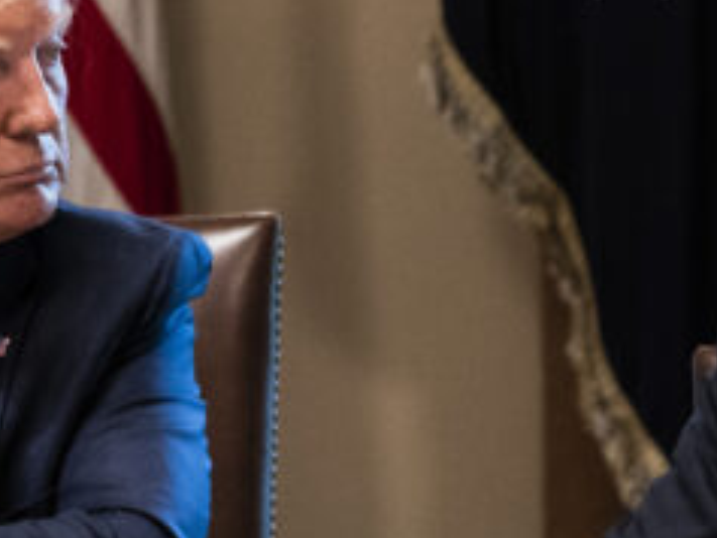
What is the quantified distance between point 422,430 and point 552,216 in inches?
19.3

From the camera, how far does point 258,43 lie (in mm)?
3439

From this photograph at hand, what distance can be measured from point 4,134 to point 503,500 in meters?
1.60

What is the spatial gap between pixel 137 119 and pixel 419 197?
466 mm

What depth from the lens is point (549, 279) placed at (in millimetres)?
3213

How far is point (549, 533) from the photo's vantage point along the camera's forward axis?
10.8ft

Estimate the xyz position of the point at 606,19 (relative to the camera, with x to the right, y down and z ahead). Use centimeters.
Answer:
(33, -33, 305)

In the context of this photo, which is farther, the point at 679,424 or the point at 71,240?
the point at 679,424

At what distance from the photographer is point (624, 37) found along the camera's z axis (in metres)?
3.05

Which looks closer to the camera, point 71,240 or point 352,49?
point 71,240

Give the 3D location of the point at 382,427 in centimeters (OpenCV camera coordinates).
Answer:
(4, 24, 348)

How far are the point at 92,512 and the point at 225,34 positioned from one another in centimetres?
161

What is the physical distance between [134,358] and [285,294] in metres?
1.42

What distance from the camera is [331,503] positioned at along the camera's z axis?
351cm

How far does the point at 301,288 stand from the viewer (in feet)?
11.4

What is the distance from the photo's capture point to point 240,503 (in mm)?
2173

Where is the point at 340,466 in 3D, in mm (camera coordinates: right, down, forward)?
(-27, 299, 3501)

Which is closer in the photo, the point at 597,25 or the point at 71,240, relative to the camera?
the point at 71,240

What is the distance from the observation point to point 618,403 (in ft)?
10.2

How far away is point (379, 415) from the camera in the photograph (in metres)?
3.48

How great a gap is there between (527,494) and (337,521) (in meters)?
0.29
